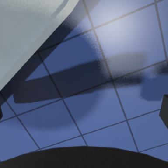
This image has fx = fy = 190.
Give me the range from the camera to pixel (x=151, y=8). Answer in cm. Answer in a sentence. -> The picture puts pixel (x=151, y=8) at a depth of 11.4cm.
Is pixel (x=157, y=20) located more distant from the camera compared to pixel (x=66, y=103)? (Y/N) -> N.
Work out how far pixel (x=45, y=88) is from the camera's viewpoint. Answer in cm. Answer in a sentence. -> Relative to the camera, pixel (x=45, y=88) sits at a depth of 13.5cm.
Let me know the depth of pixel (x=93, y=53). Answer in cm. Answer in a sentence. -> The distance between the lens and pixel (x=93, y=53) is 12.5cm.
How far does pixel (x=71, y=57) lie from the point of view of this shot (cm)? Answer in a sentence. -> In this image, the depth of pixel (x=71, y=57) is roughly 12.5cm.
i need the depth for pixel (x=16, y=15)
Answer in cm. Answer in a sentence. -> The range from the camera to pixel (x=16, y=15) is 10.8cm.
